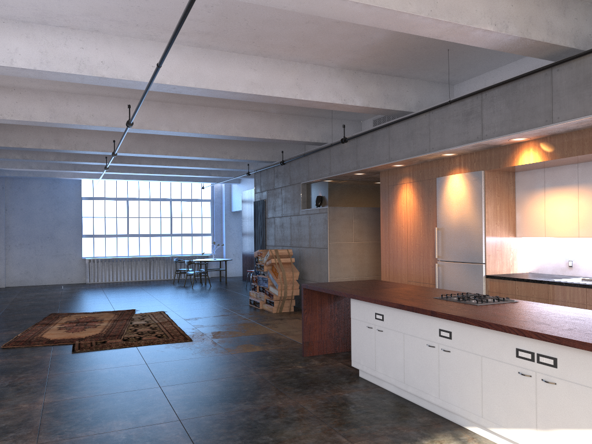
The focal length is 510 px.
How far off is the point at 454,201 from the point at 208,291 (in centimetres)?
931

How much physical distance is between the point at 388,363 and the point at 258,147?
864 centimetres

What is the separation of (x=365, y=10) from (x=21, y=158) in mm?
10829

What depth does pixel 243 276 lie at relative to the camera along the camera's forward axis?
18170mm

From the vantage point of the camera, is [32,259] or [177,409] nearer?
[177,409]

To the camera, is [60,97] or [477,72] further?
[60,97]

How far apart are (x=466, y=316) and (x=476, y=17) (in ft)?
8.78

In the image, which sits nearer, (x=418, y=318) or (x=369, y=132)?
(x=418, y=318)

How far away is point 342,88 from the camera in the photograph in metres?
7.30

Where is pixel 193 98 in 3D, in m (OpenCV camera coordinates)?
(-2.14, -2.31, 8.79)

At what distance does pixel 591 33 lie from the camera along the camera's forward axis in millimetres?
5285

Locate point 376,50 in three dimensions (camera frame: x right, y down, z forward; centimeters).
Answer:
(75, -235, 658)

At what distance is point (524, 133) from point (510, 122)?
204 mm

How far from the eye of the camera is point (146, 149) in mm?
11612

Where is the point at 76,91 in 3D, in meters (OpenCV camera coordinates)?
(-3.90, -2.29, 8.28)

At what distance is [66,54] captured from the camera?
577 cm

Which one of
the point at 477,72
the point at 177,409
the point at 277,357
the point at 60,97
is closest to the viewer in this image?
the point at 177,409

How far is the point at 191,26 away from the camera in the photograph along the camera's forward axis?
576cm

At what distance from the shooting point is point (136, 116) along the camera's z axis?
29.0 feet

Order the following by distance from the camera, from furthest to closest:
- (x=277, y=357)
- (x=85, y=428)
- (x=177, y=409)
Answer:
(x=277, y=357) → (x=177, y=409) → (x=85, y=428)

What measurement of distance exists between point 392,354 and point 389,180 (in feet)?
14.3

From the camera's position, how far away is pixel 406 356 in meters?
4.87

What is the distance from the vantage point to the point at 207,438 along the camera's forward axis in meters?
4.09
